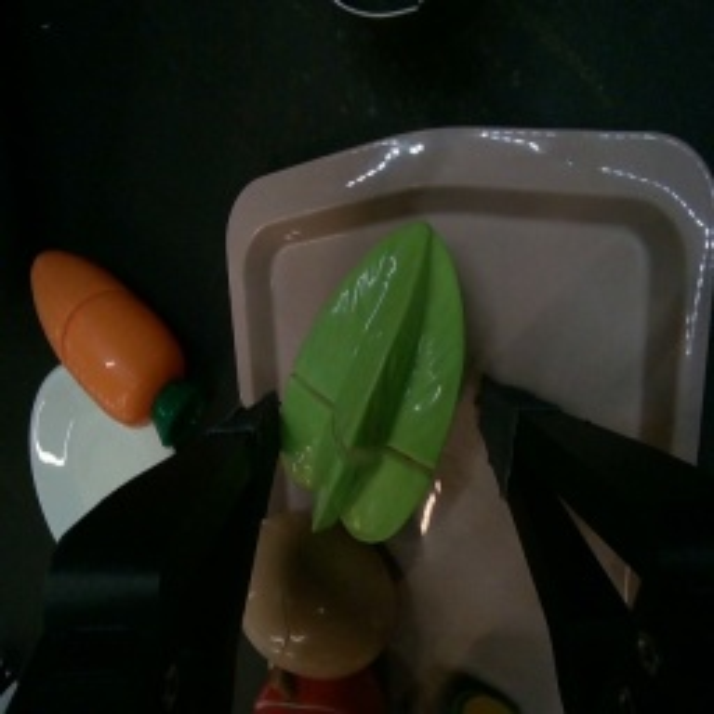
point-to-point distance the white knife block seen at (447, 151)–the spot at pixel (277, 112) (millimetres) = no white knife block visible
camera range to the carrot (millimetres) = 162
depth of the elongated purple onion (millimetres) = not in frame
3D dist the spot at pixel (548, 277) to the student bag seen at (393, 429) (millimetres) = student bag not visible
